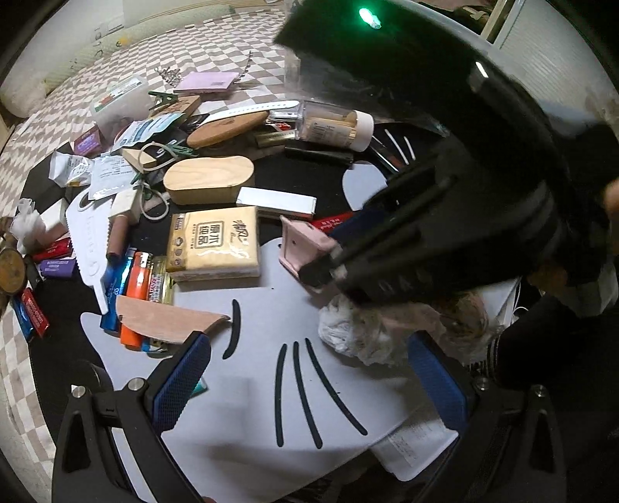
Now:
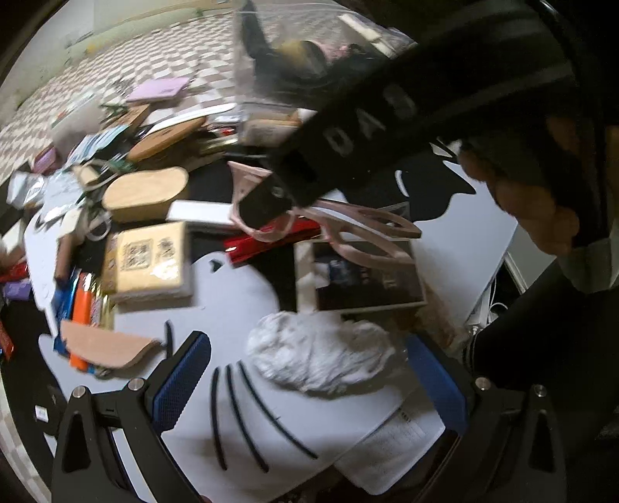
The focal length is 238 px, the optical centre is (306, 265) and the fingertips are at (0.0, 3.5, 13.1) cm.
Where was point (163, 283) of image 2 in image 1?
[238, 262]
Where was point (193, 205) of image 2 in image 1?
[262, 192]
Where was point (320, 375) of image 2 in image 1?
[385, 349]
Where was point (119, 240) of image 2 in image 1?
[186, 219]
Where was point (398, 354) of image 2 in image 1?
[441, 338]
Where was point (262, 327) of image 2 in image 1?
[336, 304]
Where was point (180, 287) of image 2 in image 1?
[255, 266]
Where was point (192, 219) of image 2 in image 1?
[261, 205]
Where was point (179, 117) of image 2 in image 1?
[235, 109]
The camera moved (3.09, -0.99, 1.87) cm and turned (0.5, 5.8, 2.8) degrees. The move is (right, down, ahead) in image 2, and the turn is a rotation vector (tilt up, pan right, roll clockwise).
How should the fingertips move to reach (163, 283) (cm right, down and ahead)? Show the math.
Same point in image 1: (238, 262)
Lens distortion: too large to triangulate
Estimated depth ≈ 13.7 cm
Right of the camera ≈ -9.5 cm
Down from the camera ≈ 1.2 cm
From the fingertips = (right, down, depth) - fingertips = (-9.5, 1.2, 13.7) - (0.0, 3.5, 13.1) = (-9.5, -2.3, 0.6) cm
Is that point where the fingertips would close? no
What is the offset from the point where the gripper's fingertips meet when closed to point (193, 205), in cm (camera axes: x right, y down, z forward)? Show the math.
Same point in image 1: (262, 192)
Lens distortion: too large to triangulate
Estimated depth ≈ 17.2 cm
Right of the camera ≈ -9.1 cm
Down from the camera ≈ -4.8 cm
From the fingertips = (right, down, depth) - fingertips = (-9.1, -4.8, 17.2) - (0.0, 3.5, 13.1) = (-9.1, -8.3, 4.1) cm
Is that point where the fingertips would close? no
